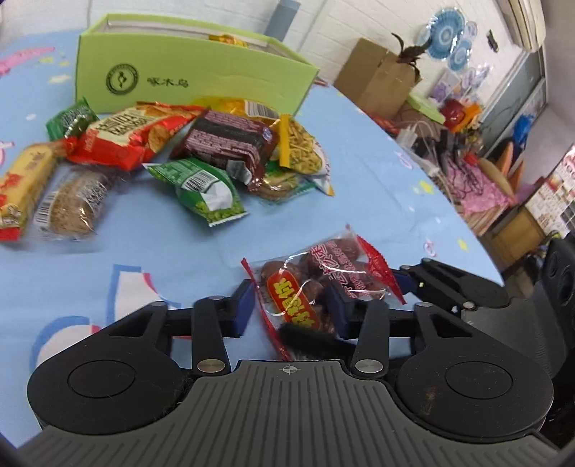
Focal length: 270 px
closer one (point (134, 268), point (219, 254))	point (134, 268)
farther of point (332, 384) and the bench @ (172, 251)	the bench @ (172, 251)
point (117, 267) camera depth	14 centimeters
point (99, 44) camera distance	15 centimeters
point (289, 84) or point (426, 324) in front	point (426, 324)
true distance point (134, 268) to point (332, 384)	14 centimeters
spatial distance the bench @ (172, 251) to point (426, 324)	15 centimeters
spatial distance point (289, 84) to point (99, 44)	23 centimeters
